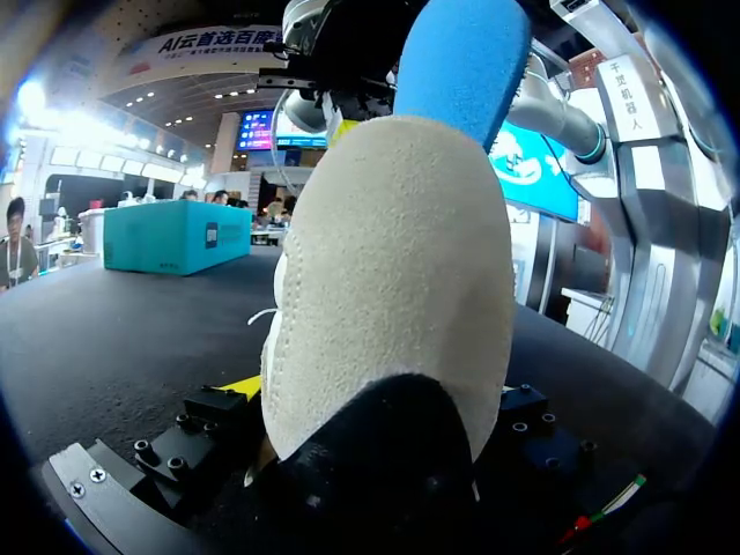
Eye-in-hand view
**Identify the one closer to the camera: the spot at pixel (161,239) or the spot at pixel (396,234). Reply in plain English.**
Should be the spot at pixel (396,234).

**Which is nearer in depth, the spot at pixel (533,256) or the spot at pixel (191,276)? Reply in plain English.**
The spot at pixel (191,276), by the look of it.

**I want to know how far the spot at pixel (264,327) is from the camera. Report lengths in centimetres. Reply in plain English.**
Around 22.2 centimeters.

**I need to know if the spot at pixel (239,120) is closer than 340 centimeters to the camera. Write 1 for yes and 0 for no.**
0

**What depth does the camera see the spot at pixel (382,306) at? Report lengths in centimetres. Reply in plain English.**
Roughly 5.2 centimeters.

